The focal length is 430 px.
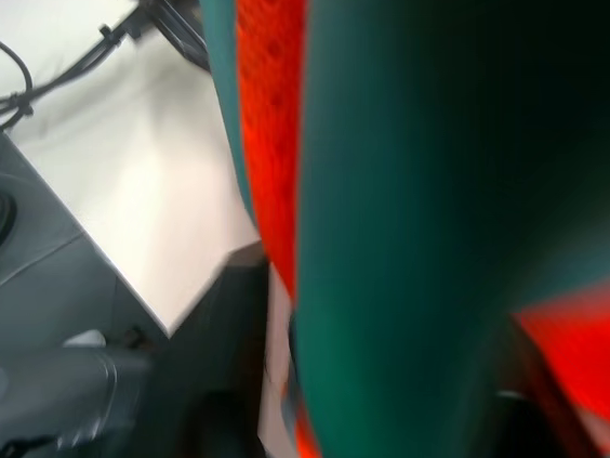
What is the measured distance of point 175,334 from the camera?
0.068 m

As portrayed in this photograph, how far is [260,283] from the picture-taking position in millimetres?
76

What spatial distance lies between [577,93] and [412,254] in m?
0.041

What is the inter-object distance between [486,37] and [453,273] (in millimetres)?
40

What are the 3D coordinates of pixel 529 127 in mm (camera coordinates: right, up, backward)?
(39, 18, -73)

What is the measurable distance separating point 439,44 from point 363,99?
0.015 meters

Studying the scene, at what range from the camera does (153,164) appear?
0.305 metres

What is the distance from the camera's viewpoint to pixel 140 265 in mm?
258

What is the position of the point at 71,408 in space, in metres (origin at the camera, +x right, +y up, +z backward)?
(-0.215, -0.166, -0.392)

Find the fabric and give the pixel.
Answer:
[400, 238]

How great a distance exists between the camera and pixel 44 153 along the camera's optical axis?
331 mm

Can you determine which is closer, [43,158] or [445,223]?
[445,223]

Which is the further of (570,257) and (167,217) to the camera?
(167,217)

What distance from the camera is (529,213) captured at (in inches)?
2.86

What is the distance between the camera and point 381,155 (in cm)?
7.0

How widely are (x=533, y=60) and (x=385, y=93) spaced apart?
27 mm

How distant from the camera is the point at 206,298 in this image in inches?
2.98

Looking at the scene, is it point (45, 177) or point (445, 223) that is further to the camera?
point (45, 177)
